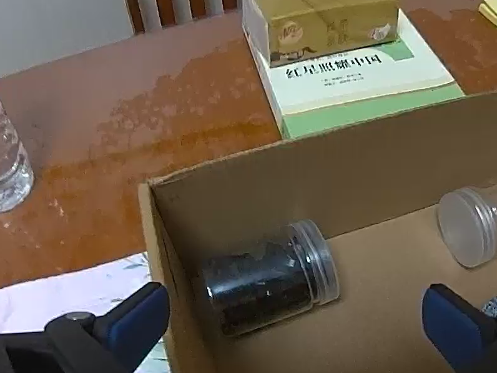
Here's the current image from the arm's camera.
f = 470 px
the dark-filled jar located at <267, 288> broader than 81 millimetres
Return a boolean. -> False
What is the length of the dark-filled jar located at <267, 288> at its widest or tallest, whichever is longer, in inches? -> 2.9 inches.
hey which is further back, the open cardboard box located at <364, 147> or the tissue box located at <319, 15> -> The tissue box.
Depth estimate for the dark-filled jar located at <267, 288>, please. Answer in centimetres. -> 25.9 centimetres.
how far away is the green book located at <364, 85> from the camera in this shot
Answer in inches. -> 16.0 inches.
